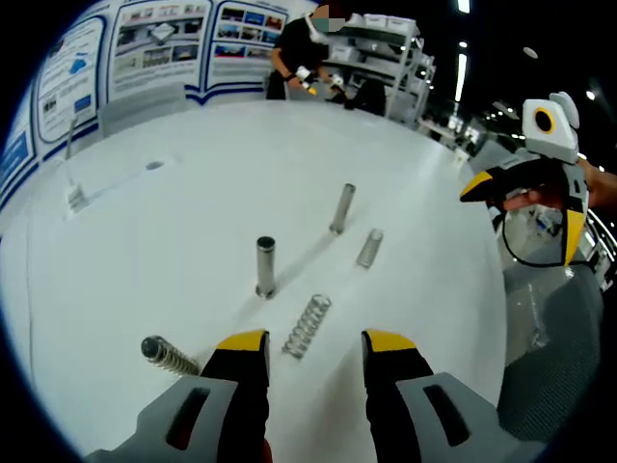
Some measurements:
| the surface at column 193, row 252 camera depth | 171 mm. |
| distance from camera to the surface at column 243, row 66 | 1565 mm. |
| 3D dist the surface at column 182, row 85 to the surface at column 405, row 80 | 2813 mm. |
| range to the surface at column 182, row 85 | 585 mm. |
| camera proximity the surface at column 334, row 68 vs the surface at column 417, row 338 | The surface at column 417, row 338. |
